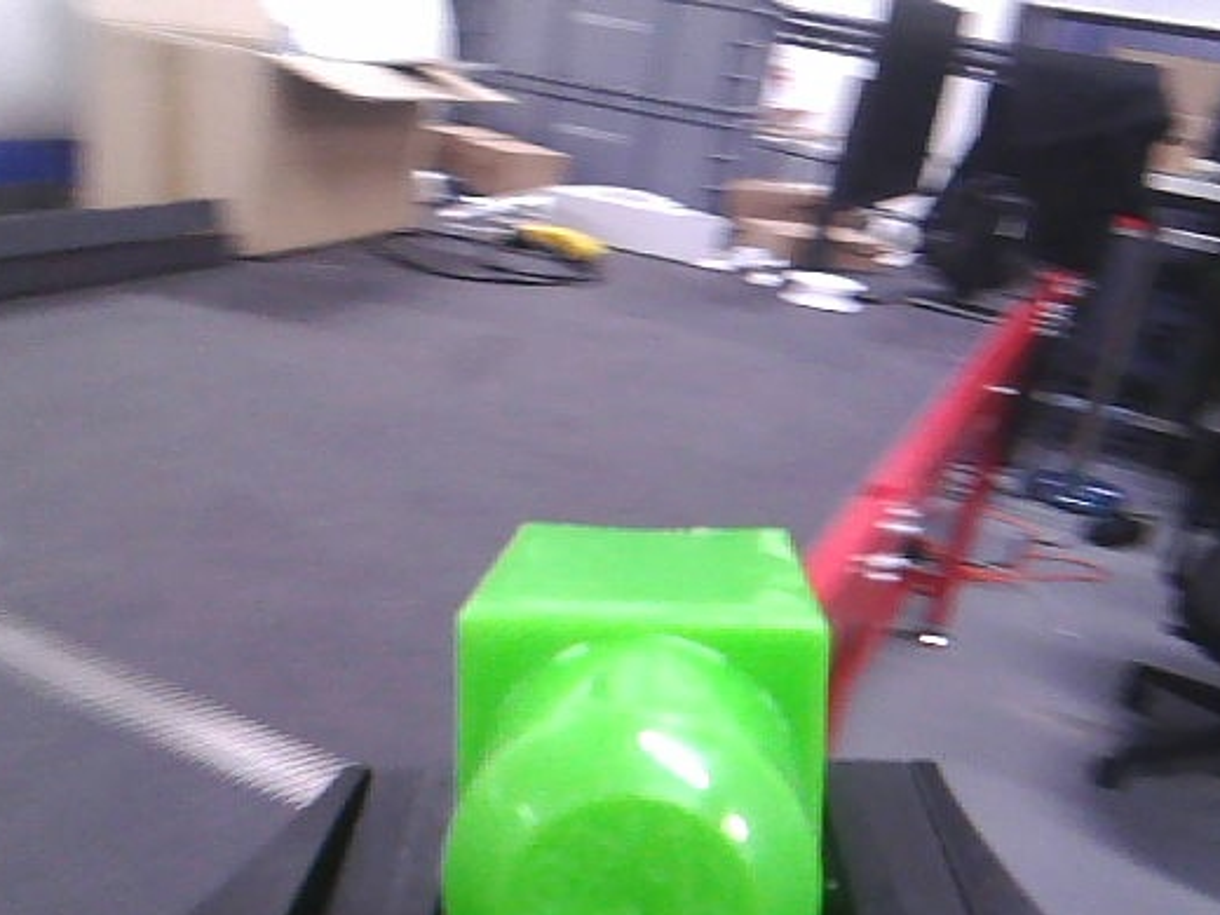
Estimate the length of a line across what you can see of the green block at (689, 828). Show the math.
Real size ~ 3.0 cm
Edge pixels: (450, 822), (823, 832)
Apparent size = sqrt((823 - 450)**2 + (832 - 822)**2) = 373 px
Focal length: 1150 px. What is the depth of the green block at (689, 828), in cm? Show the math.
Distance = focal length * real size / apparent size = 1150 * 3.0 / 373 = 9.2 cm
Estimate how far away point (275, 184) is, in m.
1.470
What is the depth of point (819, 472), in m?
1.110
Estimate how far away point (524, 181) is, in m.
2.073
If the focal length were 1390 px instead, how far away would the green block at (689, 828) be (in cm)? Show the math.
Distance = focal length * real size / apparent size = 1390 * 3.0 / 373 = 11.2 cm
